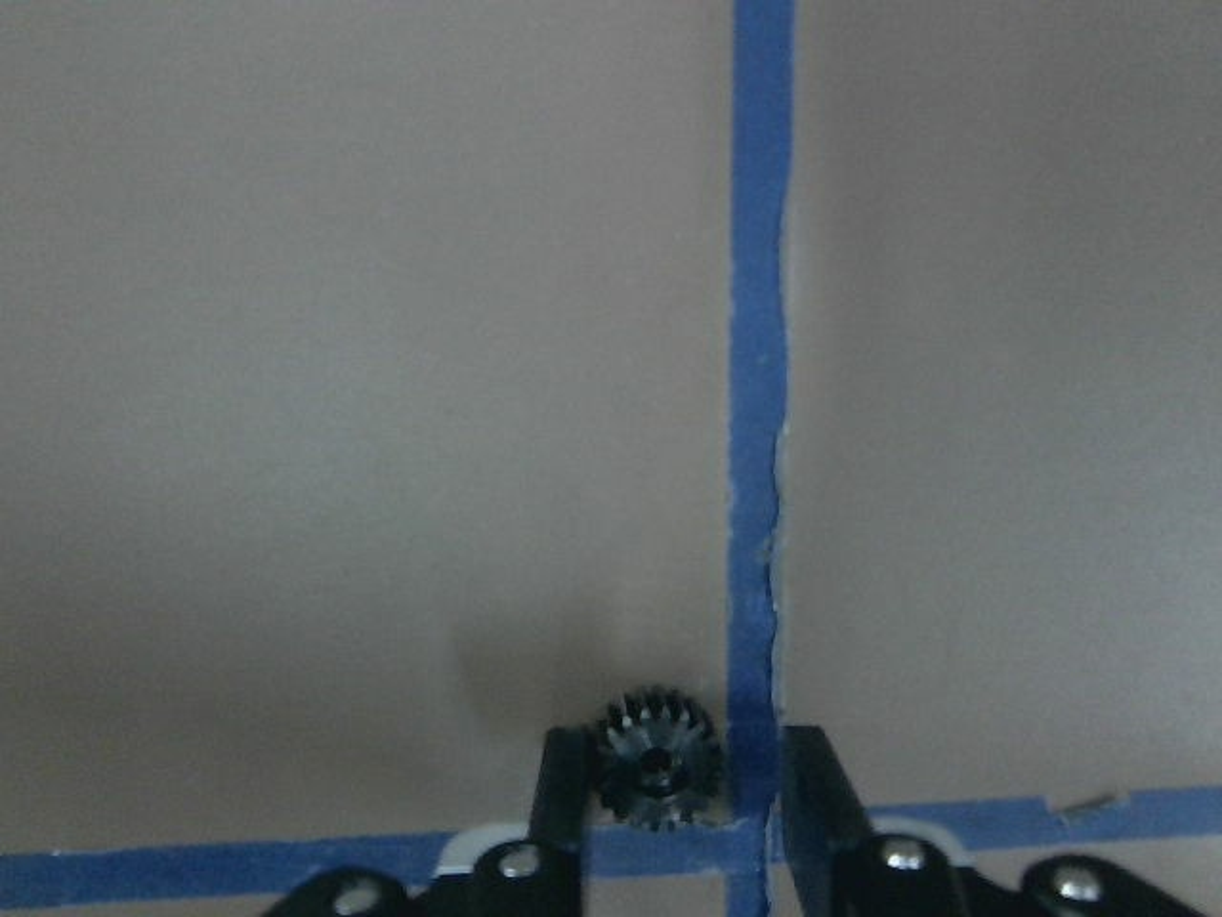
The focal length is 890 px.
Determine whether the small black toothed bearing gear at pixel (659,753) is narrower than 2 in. Yes
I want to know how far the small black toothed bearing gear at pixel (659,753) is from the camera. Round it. It's roughly 0.15 m from the lens.
